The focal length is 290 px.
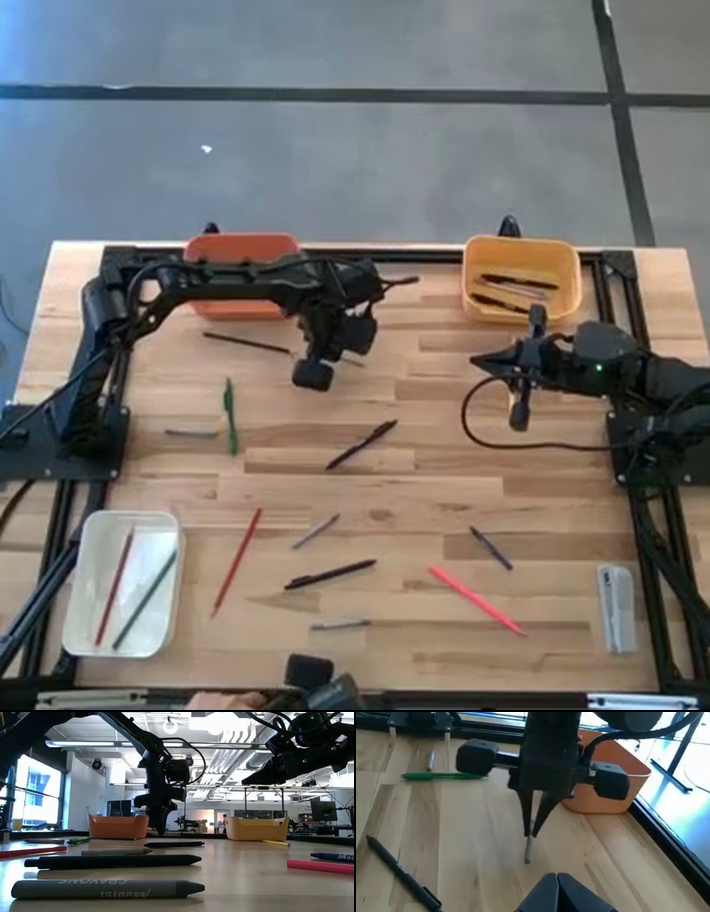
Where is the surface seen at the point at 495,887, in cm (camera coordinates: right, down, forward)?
(-4.1, 8.2, 30.2)

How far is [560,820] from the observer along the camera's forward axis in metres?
0.438

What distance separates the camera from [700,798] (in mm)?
2849

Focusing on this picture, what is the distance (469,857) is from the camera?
334 millimetres

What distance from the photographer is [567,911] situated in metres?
0.082

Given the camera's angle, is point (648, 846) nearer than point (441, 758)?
Yes

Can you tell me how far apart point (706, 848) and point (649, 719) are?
2.193 metres

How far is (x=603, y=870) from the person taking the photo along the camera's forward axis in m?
0.361

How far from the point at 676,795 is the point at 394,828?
9.649 feet

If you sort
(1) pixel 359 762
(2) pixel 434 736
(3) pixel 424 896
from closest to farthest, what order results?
(3) pixel 424 896 < (1) pixel 359 762 < (2) pixel 434 736

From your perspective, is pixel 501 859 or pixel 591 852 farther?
pixel 591 852

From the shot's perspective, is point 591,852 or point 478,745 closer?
point 478,745

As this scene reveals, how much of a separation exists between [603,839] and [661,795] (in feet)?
8.493

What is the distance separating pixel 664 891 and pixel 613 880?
0.066 m

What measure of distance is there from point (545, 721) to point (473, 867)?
0.176 metres

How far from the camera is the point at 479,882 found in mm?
305

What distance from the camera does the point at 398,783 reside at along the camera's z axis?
443 mm

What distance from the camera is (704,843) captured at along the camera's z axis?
2.149 meters

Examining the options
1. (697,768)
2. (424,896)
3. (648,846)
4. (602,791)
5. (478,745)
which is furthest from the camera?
(697,768)

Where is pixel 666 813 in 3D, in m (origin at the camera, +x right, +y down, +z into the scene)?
(1.155, 0.011, 2.463)

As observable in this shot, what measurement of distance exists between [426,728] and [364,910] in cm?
44.0

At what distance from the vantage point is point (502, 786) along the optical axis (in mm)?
495

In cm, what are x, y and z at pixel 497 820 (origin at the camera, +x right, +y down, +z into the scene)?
(-5.0, 1.3, 40.7)
